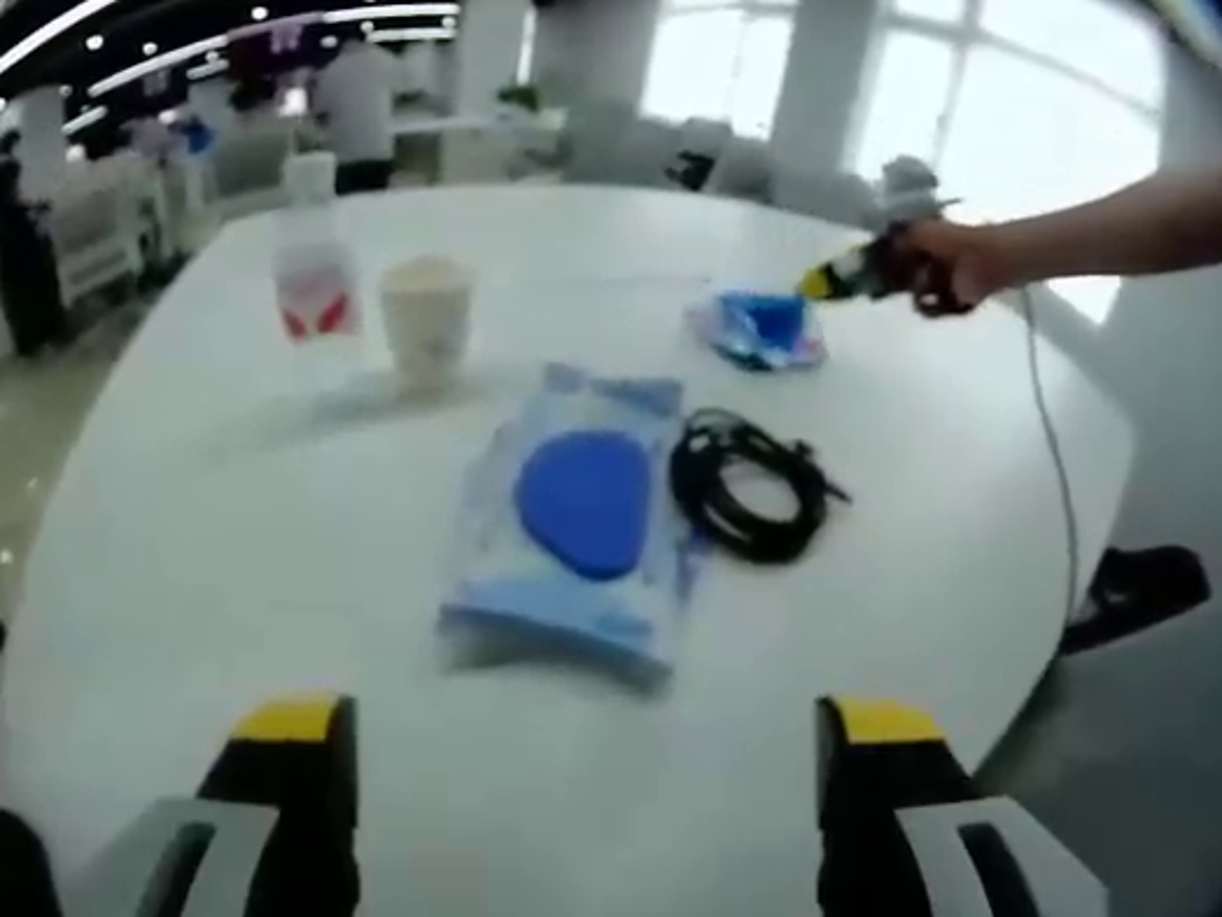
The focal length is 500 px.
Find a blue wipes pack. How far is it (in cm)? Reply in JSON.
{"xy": [579, 512], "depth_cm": 26.2}
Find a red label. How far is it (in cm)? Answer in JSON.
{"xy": [308, 269], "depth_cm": 23.6}
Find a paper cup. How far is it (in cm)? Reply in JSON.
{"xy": [425, 318], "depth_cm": 29.7}
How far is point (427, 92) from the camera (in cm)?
268.9
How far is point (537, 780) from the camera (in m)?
0.17
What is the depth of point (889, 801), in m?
0.07
